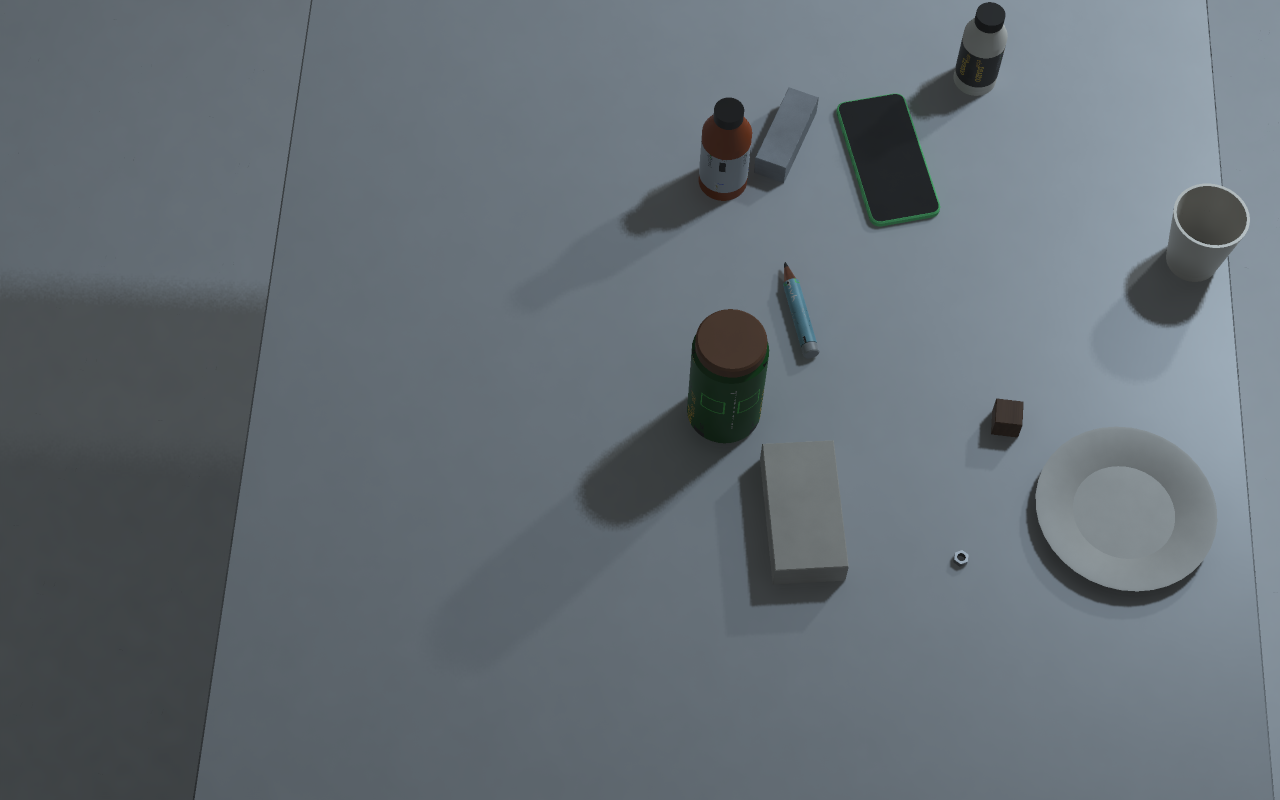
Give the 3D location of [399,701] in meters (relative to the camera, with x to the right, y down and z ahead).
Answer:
(-0.220, 0.276, 2.064)

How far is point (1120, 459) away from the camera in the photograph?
86.01 inches

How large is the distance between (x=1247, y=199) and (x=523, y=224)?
144.0 cm

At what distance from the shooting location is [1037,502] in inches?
84.76

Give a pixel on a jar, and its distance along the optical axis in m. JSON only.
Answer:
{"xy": [727, 376], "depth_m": 2.072}

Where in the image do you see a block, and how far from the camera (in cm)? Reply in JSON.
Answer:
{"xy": [1007, 418], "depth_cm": 218.1}

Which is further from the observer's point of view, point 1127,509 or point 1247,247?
point 1247,247

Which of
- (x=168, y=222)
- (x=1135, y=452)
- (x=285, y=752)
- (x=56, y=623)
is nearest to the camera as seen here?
(x=285, y=752)

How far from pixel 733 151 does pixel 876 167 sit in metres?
0.177

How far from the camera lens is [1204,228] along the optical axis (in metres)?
2.292

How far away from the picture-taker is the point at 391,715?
6.749 ft

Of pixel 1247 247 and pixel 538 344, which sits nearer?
pixel 538 344

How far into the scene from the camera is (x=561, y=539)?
2142mm

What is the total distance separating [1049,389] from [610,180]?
498 mm

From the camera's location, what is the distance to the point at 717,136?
88.13 inches

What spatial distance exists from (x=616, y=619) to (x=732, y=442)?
0.215 metres

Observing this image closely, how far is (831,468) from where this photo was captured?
2145 mm

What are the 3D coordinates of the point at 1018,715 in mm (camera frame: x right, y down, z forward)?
(347, 290, 2068)

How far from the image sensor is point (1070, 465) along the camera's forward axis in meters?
2.176
